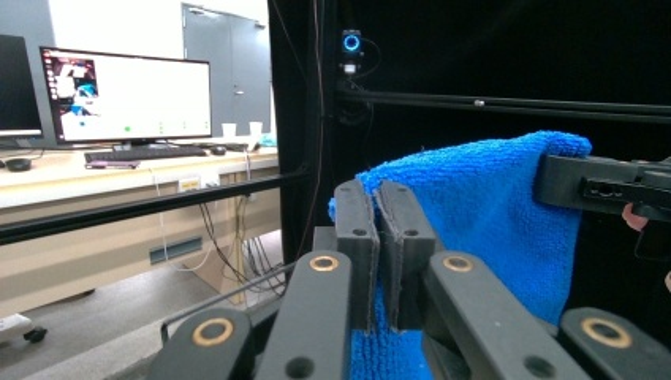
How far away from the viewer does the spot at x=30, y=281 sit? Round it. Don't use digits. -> one hundred eight centimetres
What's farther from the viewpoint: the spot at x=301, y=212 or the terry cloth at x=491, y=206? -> the spot at x=301, y=212
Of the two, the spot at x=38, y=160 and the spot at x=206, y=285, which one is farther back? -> the spot at x=206, y=285
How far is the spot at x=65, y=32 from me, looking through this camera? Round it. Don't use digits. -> two hundred seventy-two centimetres
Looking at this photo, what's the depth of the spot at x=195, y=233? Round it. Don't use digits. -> one hundred forty-four centimetres
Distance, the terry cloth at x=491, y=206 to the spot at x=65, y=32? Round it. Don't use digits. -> three hundred sixty-three centimetres
